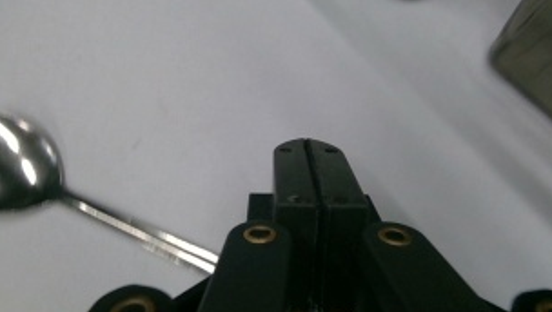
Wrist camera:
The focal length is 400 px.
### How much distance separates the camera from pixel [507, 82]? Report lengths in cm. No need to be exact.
15 centimeters

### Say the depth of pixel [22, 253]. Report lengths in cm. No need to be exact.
14 centimeters

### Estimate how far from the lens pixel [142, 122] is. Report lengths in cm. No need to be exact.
15 centimeters

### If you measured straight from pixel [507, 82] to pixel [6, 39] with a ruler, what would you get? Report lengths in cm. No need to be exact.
22 centimeters

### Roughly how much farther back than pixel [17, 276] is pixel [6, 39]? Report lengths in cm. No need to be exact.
4 centimeters

